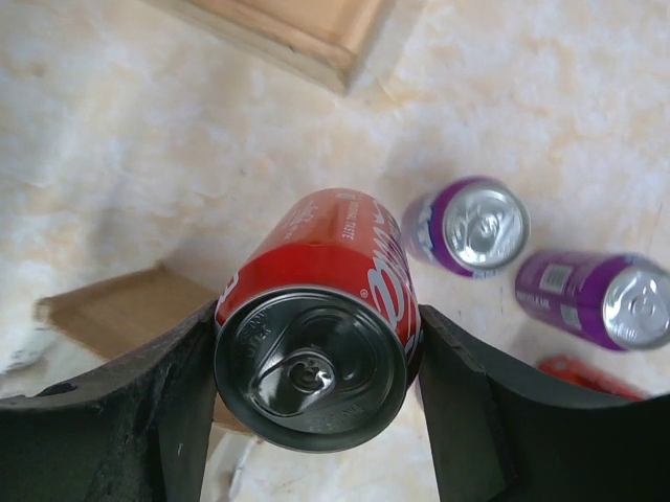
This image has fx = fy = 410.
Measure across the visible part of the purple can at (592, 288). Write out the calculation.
Actual size ≈ 5.9 cm
Edges: (590, 341), (595, 253)
Apparent size = √((595 − 590)² + (341 − 253)²) = 88 px
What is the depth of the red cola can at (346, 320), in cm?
11.9
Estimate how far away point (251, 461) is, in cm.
36.7
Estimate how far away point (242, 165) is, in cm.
35.3
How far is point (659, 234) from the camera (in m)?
0.364
